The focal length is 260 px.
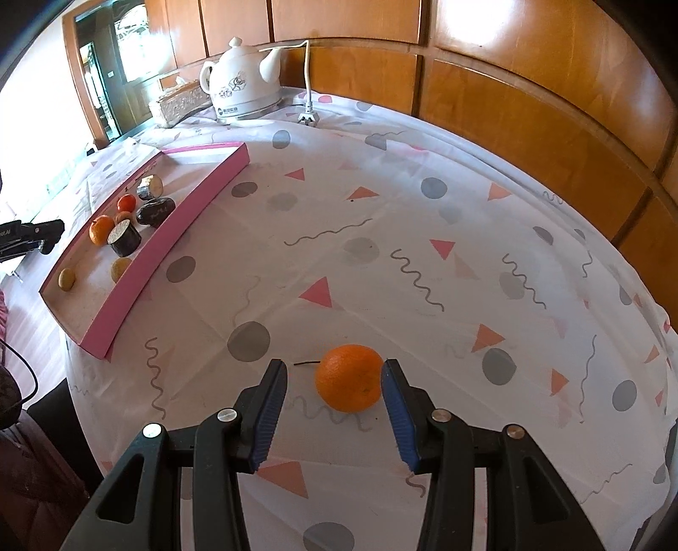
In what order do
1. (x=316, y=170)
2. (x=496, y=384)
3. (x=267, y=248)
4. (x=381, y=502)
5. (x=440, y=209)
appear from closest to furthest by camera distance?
(x=381, y=502) → (x=496, y=384) → (x=267, y=248) → (x=440, y=209) → (x=316, y=170)

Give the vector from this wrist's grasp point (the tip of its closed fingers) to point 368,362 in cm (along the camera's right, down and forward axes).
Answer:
(1.8, 0.0, 1.0)

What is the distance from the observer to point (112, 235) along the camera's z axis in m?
0.21

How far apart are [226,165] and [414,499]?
36.1 cm

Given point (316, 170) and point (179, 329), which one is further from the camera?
point (316, 170)

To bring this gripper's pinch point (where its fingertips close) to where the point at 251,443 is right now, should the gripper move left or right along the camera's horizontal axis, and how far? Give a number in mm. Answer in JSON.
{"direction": "left", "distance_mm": 26}

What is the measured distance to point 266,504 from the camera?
116 millimetres

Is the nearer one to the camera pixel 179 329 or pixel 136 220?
pixel 179 329

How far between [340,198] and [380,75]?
0.966ft

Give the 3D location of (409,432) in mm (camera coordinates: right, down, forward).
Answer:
(25, 44, 73)

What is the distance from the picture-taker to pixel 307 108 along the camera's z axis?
0.34 m

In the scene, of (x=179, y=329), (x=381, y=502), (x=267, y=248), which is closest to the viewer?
(x=381, y=502)

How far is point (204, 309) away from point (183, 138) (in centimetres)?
44.7

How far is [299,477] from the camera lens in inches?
5.04

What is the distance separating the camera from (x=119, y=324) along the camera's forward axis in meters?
0.17

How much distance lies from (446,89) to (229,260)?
39.1cm

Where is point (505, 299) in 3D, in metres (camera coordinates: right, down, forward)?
(0.155, 0.003, 0.198)

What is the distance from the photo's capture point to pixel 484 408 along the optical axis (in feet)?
0.49

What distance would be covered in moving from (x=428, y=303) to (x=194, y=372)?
18.4cm

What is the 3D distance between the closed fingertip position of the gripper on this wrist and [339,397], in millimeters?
19

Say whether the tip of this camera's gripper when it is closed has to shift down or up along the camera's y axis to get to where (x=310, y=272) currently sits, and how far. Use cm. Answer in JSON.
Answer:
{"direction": "up", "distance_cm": 5.5}

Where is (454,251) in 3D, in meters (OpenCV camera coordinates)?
(0.115, -0.042, 0.227)

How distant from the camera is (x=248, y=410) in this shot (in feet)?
0.26

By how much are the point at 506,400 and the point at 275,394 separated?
0.543 ft

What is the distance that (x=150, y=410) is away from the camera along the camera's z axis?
14.3 centimetres

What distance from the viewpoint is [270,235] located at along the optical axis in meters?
0.23
